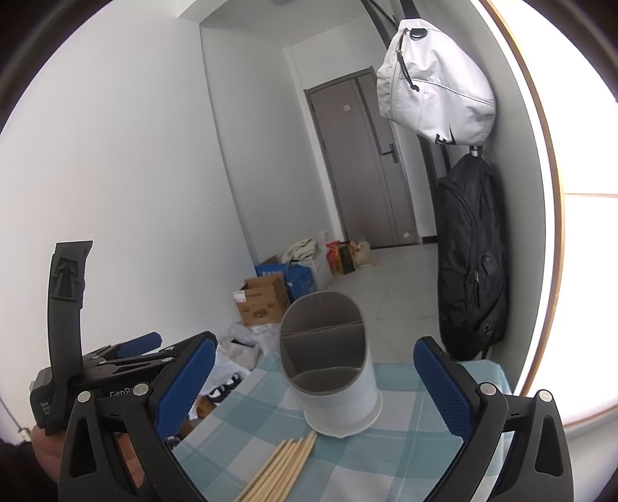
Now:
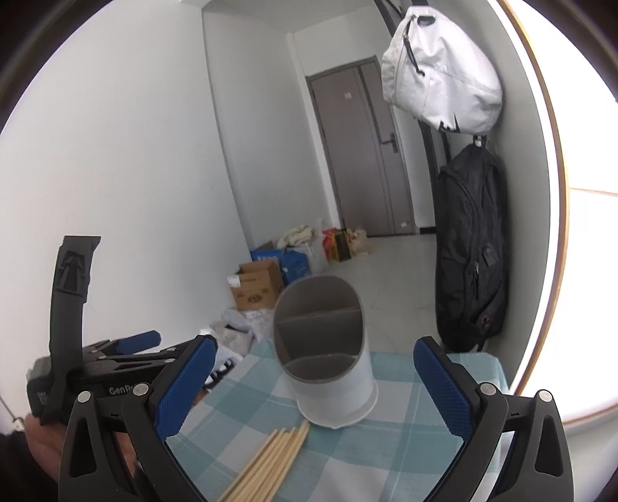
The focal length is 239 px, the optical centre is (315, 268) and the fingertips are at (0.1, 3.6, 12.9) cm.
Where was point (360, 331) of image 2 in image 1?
[363, 344]
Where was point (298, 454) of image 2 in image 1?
[305, 463]
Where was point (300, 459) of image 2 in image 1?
[307, 467]
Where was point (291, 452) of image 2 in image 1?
[298, 461]
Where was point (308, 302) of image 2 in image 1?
[313, 318]
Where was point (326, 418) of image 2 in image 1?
[332, 427]
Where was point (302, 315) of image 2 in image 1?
[307, 330]
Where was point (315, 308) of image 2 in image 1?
[319, 323]
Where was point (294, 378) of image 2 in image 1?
[301, 390]
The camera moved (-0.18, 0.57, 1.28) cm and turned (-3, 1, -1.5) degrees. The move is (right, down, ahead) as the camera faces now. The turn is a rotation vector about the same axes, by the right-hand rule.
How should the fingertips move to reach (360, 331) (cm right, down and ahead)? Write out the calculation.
In image 1: (363, 344)
Lens distortion: small
With the camera's turn undone = (363, 344) rotated by (3, -1, 1.5) degrees = (356, 331)
Disparity in x = 356 - 360 = -4 px, too small to triangulate
Estimated depth ~ 27.4 cm
Right of the camera ~ 5.4 cm
Down from the camera ~ 7.5 cm
From the fingertips = (right, down, depth) - fingertips = (5.4, 7.5, 27.4) - (0.1, 3.6, 12.9) = (5.3, 3.9, 14.5) cm
Is that point where the fingertips would close? no
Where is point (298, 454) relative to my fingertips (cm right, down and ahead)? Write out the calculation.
In image 1: (305, 463)
Lens distortion: too large to triangulate
Estimated depth ~ 23.0 cm
Right of the camera ~ -2.1 cm
Down from the camera ~ 23.2 cm
From the fingertips = (right, down, depth) - fingertips = (-2.1, 23.2, 23.0) - (0.1, 3.6, 12.9) = (-2.2, 19.6, 10.1) cm
Is that point where the fingertips would close? no
